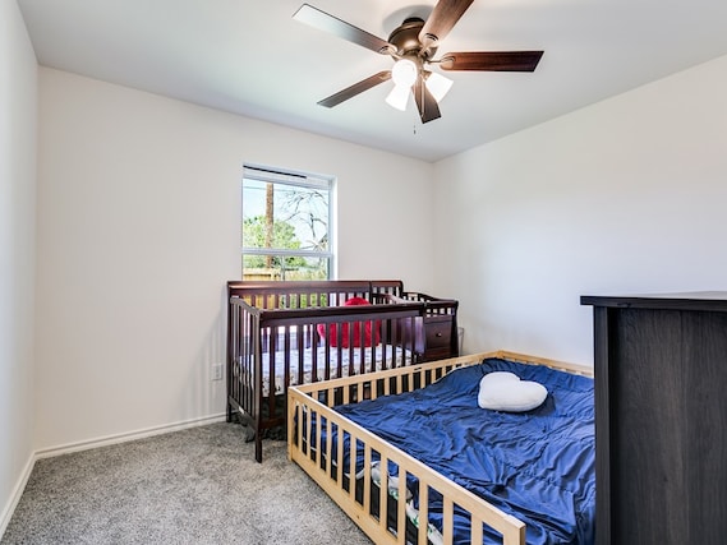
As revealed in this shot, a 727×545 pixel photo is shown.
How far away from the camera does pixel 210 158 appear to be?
2.83 metres

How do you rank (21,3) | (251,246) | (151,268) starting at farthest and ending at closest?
(251,246) → (151,268) → (21,3)

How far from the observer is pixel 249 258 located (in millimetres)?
3111

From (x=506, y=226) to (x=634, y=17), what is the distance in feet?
5.90

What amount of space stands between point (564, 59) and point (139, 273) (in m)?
3.00

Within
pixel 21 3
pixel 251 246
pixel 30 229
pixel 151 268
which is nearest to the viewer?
pixel 21 3

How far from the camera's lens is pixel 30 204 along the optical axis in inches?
83.1

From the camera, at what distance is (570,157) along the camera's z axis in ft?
9.44

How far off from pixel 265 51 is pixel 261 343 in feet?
5.45

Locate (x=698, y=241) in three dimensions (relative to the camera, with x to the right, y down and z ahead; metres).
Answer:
(2.05, -0.19, 2.22)

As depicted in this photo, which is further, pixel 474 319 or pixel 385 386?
pixel 474 319

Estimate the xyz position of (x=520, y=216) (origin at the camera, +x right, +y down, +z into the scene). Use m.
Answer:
(1.40, -0.50, 3.25)

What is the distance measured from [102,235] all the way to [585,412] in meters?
3.16

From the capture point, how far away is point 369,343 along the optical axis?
2.93 metres

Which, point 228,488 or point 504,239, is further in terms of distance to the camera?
point 504,239

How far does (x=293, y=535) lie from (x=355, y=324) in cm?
147

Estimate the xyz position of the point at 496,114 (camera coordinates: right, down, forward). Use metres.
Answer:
(1.04, -1.23, 2.86)

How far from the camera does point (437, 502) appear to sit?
1343 millimetres

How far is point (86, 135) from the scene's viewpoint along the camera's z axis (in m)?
2.42

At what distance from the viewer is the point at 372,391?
97.1 inches

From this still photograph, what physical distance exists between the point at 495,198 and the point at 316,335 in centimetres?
219

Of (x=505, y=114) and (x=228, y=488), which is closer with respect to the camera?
(x=228, y=488)

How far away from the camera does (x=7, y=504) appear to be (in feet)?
5.47
